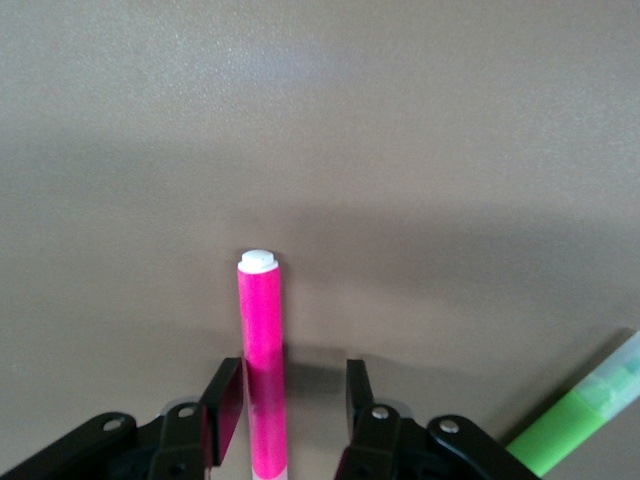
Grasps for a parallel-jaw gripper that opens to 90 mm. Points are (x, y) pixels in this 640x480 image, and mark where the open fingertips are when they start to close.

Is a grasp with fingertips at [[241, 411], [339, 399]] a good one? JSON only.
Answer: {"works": false, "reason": "misses"}

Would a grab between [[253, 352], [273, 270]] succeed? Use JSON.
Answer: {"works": false, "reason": "too_narrow"}

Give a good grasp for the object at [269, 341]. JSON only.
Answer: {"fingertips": [[218, 313], [309, 312]]}

